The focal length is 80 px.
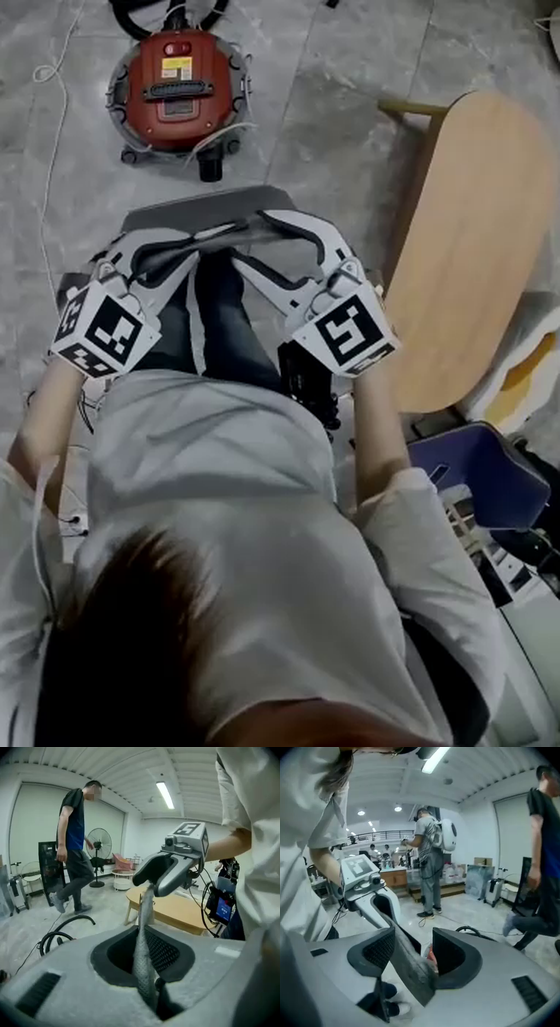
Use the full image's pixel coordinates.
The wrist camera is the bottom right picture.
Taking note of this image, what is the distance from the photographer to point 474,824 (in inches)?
75.60

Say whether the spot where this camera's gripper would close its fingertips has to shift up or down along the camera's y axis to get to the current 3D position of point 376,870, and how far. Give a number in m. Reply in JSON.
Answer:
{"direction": "up", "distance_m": 0.097}

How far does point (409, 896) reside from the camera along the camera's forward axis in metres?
2.223

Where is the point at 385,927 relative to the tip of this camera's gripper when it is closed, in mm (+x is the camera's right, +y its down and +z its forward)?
(-50, 23, 34)

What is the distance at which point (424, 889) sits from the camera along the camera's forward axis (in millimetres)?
1256

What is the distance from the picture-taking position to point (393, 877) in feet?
5.954

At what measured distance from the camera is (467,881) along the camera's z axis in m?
2.103

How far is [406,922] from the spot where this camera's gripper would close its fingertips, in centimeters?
130.1

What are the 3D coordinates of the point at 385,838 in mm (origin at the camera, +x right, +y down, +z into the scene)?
(-3001, -4305, 6273)

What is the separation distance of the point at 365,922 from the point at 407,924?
0.760 meters

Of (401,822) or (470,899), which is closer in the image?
(470,899)

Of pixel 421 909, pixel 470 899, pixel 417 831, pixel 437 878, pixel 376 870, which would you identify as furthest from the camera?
pixel 470 899

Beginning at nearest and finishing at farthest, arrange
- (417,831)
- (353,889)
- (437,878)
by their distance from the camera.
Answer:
(353,889) < (417,831) < (437,878)

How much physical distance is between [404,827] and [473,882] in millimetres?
7677

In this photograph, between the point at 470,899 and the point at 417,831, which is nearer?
the point at 417,831

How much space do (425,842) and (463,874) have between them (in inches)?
87.32

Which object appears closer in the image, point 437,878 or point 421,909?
point 437,878

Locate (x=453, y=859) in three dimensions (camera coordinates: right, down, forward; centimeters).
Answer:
(139.2, -113.3, 319.9)

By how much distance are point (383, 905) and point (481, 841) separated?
287.8 cm

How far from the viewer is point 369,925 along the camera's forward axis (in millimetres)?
1136

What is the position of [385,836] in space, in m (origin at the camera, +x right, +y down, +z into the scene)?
(-2.927, -4.466, 6.183)

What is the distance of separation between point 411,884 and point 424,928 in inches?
59.79

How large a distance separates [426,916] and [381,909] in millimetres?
1267

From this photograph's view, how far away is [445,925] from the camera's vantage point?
46.14 inches

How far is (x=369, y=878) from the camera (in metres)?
0.171

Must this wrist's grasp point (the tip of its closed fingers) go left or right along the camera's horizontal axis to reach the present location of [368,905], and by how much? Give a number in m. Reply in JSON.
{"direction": "left", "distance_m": 0.092}

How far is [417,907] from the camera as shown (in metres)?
1.699
